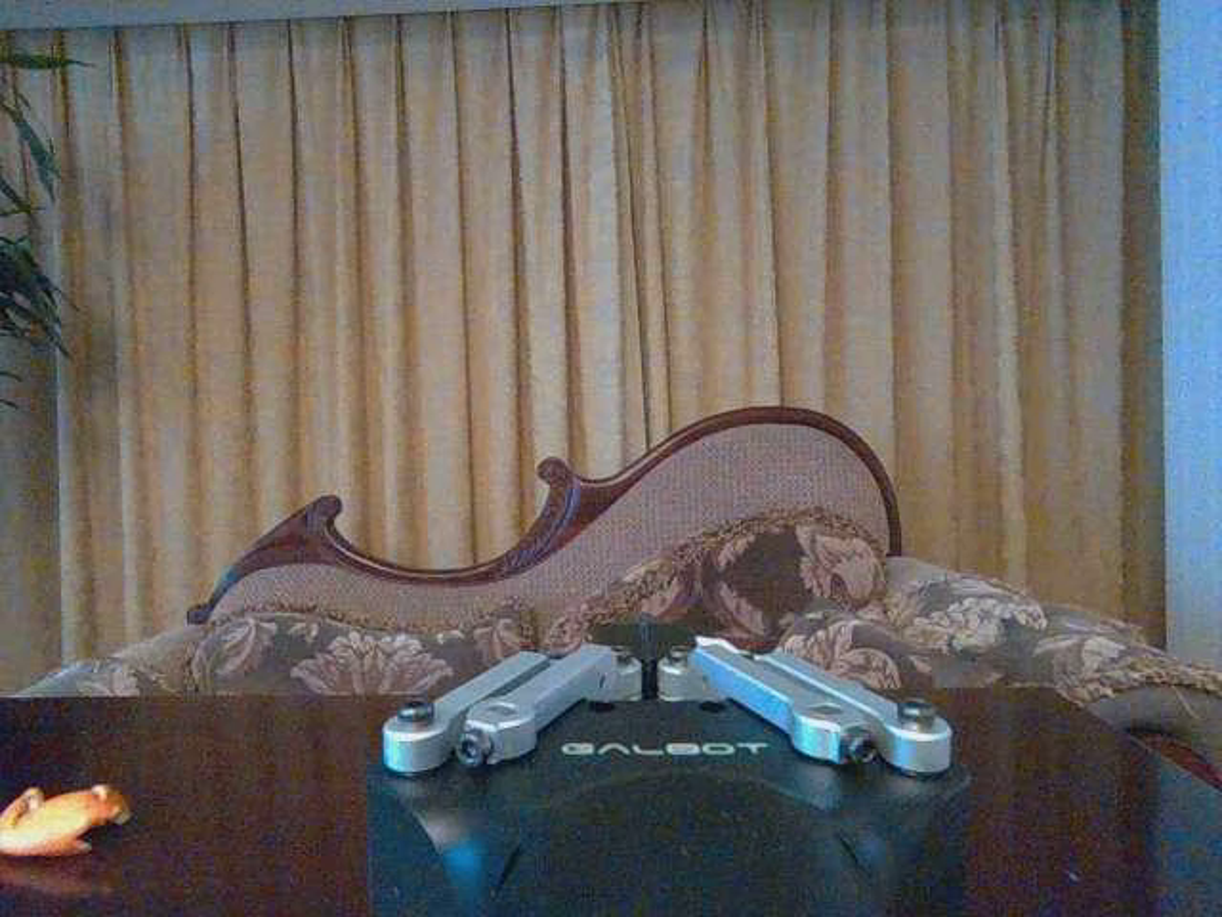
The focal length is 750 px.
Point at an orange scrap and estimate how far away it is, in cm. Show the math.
Pixel: (58, 820)
Edge pixels: (63, 794), (65, 857)
Size in pixels = sqrt((65 - 63)^2 + (857 - 794)^2) = 63 px
Actual size ≈ 3.1 cm
Depth = focal length * actual size / size in pixels = 750 * 3.1 / 63 = 36.9 cm
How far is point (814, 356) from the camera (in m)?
2.322
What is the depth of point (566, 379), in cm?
229.0
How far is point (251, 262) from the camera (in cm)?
235.1
